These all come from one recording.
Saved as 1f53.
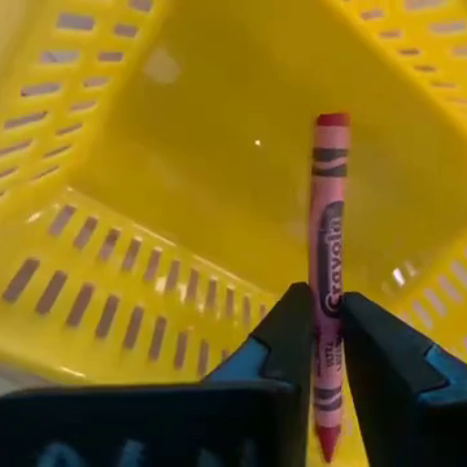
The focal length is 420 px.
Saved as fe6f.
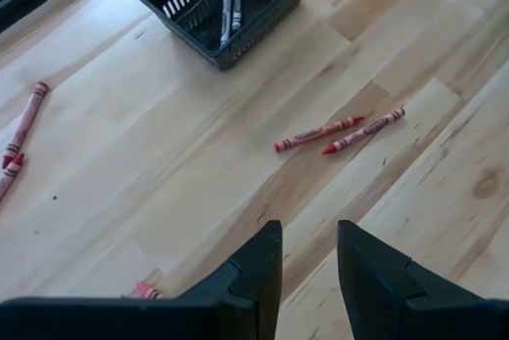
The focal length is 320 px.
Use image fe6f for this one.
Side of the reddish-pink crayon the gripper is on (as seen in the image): right
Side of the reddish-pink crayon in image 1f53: right.
